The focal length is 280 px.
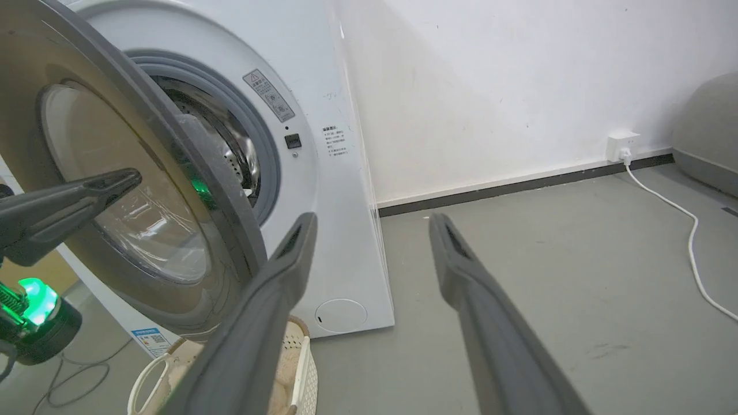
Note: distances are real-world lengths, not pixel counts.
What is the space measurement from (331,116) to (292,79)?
7.2 cm

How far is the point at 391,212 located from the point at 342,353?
569 millimetres

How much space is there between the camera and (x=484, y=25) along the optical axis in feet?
2.68

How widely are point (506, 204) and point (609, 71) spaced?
54.2 centimetres

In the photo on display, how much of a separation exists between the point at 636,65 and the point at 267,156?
47.06 inches

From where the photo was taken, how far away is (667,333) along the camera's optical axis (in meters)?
0.53

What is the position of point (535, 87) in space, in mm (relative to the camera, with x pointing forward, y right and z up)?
(908, 553, 392)

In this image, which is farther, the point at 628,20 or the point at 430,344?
the point at 628,20

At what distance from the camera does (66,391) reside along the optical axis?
0.69 meters

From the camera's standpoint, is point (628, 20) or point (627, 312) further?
point (628, 20)

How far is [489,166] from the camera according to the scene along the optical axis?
1.02 m

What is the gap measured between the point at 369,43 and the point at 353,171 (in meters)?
0.57

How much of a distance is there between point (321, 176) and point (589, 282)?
0.70 m

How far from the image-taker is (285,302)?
79 millimetres

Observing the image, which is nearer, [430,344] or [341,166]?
[341,166]

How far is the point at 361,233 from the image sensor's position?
0.52m

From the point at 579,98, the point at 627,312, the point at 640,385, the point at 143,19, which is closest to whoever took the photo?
the point at 143,19

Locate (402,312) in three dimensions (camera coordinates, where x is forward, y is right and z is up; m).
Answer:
(0.718, 0.090, -0.271)

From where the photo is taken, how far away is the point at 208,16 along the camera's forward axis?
1.157 ft

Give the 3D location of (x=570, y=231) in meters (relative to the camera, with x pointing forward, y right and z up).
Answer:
(0.844, 0.621, -0.078)

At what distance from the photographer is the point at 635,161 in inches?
40.33

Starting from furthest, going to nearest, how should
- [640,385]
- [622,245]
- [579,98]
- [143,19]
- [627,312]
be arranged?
[579,98], [622,245], [627,312], [640,385], [143,19]

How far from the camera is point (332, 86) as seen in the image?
15.61 inches
